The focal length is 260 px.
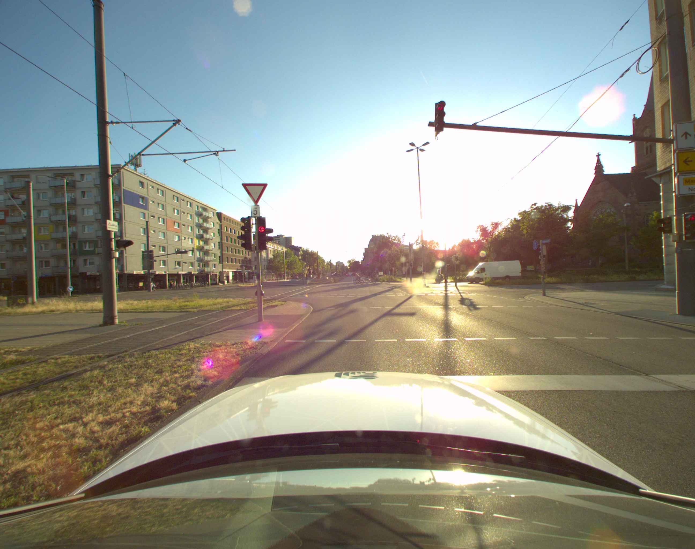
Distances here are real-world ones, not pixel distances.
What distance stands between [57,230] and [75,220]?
389 centimetres

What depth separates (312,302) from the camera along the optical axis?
14.3m

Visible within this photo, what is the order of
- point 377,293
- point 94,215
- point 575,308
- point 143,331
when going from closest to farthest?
point 143,331
point 575,308
point 377,293
point 94,215

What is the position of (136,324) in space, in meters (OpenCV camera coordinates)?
(-7.47, 1.75, 8.98)

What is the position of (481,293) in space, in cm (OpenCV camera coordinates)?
(927, 142, 1872)

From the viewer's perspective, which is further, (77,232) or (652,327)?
(77,232)

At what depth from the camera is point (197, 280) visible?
219 ft

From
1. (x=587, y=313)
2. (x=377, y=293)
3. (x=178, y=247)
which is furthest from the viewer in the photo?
(x=178, y=247)

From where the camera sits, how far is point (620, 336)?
604cm

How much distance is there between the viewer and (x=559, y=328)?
6.96 metres

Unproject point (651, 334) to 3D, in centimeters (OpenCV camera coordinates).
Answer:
(715, 146, 621)

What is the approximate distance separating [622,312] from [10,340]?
18986 mm

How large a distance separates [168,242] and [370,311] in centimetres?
5831

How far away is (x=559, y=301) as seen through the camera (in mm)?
13231

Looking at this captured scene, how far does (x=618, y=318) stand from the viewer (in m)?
8.38

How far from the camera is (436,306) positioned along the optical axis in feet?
38.4

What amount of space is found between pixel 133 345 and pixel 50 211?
59.3 m

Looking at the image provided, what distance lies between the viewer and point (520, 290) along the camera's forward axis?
20.6 m

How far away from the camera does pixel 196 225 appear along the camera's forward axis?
208ft

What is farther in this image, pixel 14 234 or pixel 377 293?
pixel 14 234

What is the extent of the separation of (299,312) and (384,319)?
147 inches

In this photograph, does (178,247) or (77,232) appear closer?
(77,232)

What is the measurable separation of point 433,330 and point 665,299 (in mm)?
12095
